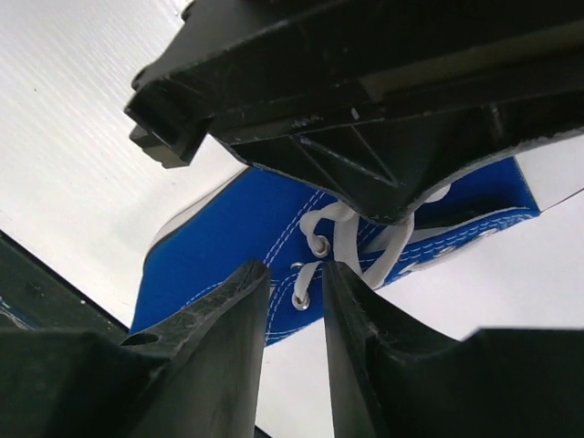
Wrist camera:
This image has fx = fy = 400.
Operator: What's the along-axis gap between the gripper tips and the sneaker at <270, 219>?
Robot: 31 mm
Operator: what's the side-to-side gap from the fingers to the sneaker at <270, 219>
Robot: Left by 11 mm
